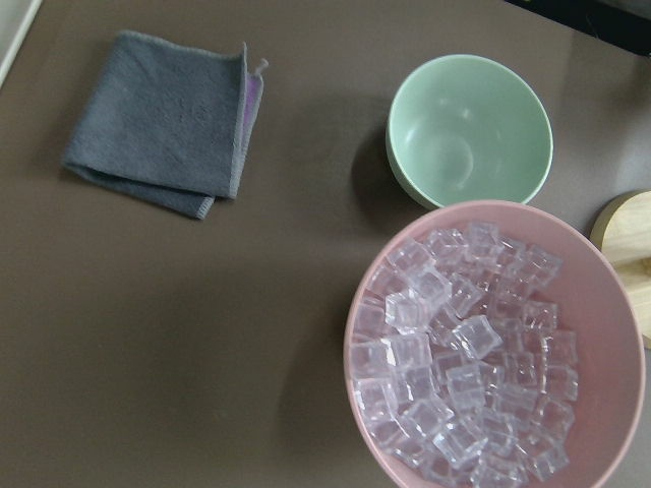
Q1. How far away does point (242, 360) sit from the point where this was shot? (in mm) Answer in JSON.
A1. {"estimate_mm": 361}

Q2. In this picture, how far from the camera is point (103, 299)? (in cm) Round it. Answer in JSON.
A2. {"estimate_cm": 36}

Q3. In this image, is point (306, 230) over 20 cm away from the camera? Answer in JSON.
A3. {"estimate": true}

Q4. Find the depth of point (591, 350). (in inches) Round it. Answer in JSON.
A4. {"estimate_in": 14}

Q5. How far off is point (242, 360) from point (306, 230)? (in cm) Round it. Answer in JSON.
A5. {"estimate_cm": 12}

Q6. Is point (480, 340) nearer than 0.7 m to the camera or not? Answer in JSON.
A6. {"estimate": true}

